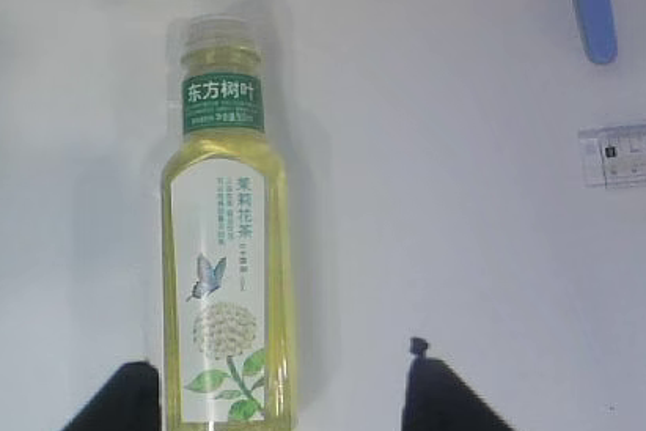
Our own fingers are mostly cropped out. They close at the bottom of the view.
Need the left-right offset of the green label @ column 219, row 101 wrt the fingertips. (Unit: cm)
2.7 cm left.
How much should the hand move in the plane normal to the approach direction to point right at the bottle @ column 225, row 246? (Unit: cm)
2.3 cm left, 6.8 cm down.
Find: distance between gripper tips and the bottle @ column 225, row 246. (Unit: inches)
About 9.3 in.
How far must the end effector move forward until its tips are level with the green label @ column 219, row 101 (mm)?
About 268 mm.
